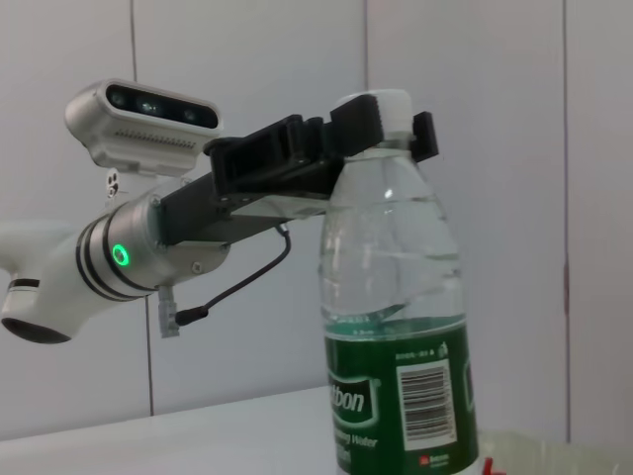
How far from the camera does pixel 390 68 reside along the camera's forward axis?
2.851 ft

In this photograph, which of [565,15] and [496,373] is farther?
[496,373]

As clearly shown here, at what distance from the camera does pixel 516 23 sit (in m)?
0.631

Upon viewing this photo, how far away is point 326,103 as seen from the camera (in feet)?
2.989

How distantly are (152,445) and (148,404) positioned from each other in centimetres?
12.4

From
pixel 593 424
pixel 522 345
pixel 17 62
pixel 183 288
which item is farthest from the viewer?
pixel 183 288

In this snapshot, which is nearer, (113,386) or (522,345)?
(522,345)

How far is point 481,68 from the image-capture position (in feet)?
2.246

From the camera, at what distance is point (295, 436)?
0.717 meters

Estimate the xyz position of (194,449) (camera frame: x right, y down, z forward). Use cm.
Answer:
(-14.7, 24.1, 68.8)

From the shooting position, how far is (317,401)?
0.842 meters

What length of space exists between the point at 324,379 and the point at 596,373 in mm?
458

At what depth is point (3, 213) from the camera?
28.98 inches

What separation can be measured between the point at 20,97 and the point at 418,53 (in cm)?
50.6

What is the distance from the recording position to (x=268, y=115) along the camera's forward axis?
87.2 cm

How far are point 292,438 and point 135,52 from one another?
0.530 metres

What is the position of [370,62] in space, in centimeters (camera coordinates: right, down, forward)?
(7.2, -27.0, 92.2)

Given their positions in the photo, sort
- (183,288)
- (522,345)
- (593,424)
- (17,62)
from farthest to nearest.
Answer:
(183,288), (17,62), (522,345), (593,424)

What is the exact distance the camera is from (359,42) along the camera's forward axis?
3.053ft

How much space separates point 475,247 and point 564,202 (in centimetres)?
14.6

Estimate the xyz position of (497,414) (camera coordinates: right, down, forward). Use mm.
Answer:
(198, 199, 685)

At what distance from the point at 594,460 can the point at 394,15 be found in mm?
626

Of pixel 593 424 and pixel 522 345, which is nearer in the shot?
pixel 593 424
